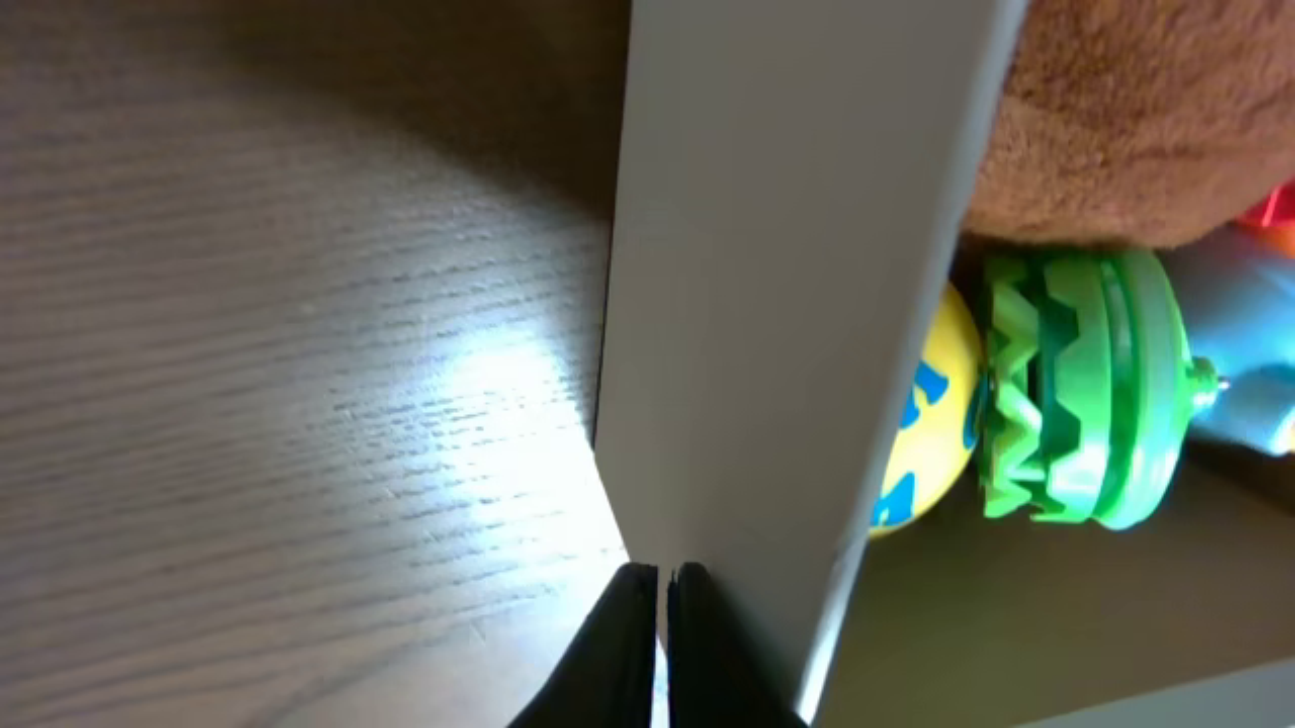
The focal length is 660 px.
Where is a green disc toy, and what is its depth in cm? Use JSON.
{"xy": [1099, 383], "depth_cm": 12.6}
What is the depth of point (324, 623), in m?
0.174
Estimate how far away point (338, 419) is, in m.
0.150
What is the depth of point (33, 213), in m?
0.116
